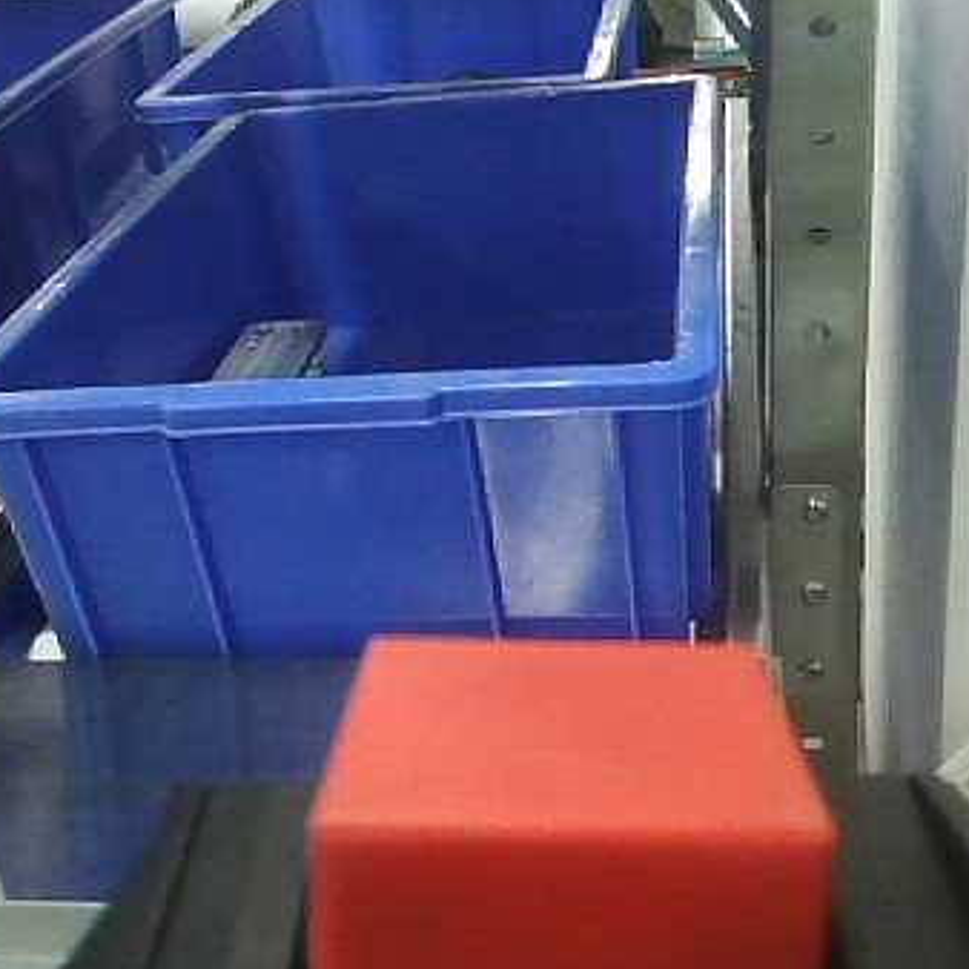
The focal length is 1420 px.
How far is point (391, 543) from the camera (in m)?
0.64
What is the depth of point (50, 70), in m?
1.14
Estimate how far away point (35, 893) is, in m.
0.52
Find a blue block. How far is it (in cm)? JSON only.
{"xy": [488, 468], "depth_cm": 61.1}
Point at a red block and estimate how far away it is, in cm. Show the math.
Position in the image: (571, 841)
Edges: (311, 933), (824, 933)
Apparent size = 824 - 311 = 513 px
Actual size ≈ 3.1 cm
Depth = focal length · actual size / apparent size = 1420 · 3.1 / 513 = 8.6 cm
